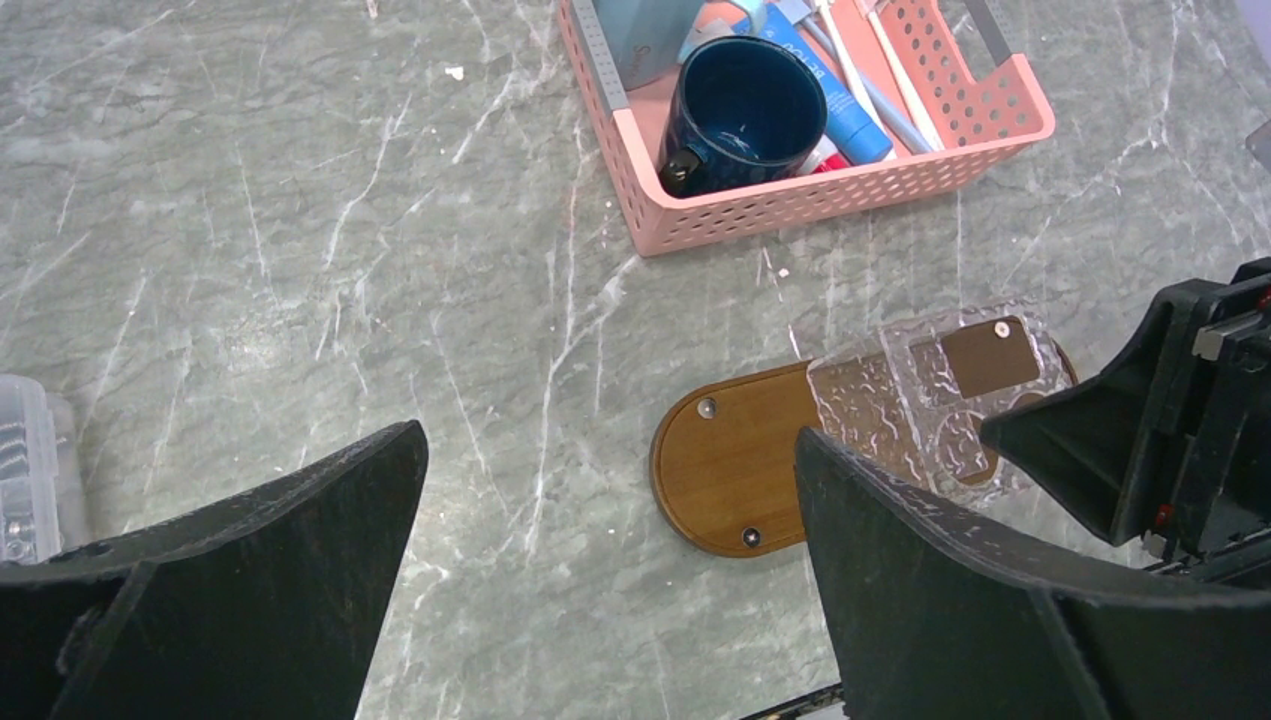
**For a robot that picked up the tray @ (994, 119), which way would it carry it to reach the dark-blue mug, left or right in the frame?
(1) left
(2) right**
1

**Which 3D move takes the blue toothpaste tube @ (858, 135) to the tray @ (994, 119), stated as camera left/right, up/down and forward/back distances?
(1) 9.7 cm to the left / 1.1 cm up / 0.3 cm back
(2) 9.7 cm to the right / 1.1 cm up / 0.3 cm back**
2

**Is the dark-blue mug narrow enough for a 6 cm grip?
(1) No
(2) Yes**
1

